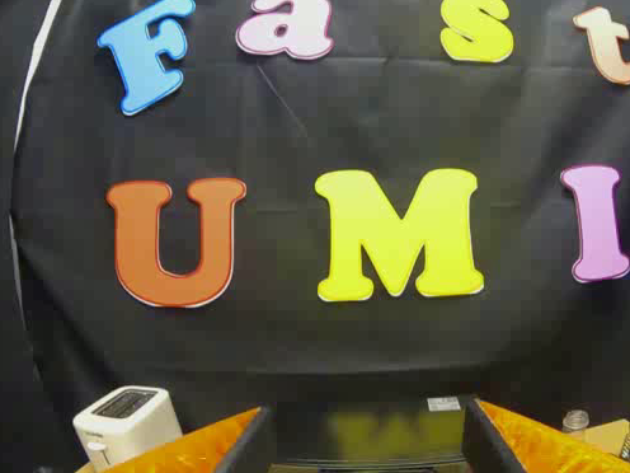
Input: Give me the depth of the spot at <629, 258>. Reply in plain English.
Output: I'd estimate 26.7 in.
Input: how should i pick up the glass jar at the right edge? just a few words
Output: gently, around its sides
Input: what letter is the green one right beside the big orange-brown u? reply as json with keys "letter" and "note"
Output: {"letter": "M", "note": "it's yellow, not green"}
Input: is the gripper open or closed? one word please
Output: open
